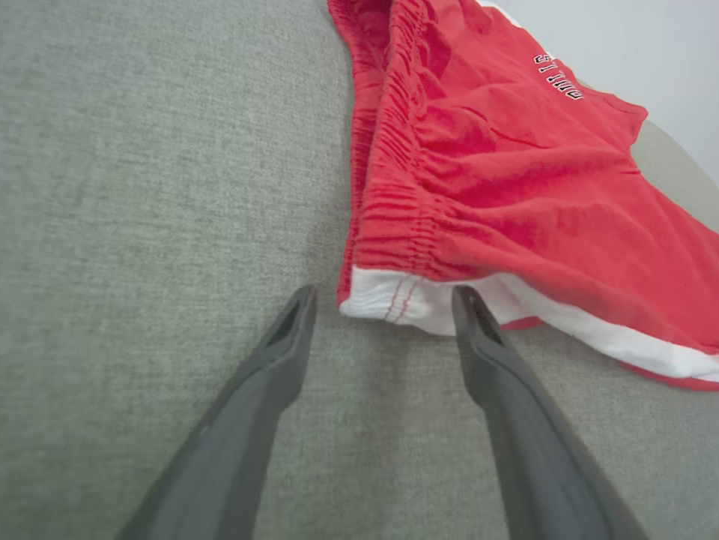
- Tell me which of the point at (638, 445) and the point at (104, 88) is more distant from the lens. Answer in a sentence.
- Depth comparison of the point at (638, 445) and the point at (104, 88): the farther is the point at (638, 445).
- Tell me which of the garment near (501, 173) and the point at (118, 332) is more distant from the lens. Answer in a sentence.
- Depth comparison of the garment near (501, 173) and the point at (118, 332): the farther is the garment near (501, 173).
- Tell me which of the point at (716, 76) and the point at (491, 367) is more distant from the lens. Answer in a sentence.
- Depth comparison of the point at (716, 76) and the point at (491, 367): the farther is the point at (716, 76).
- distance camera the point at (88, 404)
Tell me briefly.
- The point at (88, 404) is at a depth of 3.0 inches.
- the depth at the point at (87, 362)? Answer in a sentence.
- Relative to the camera, the point at (87, 362) sits at a depth of 3.1 inches.
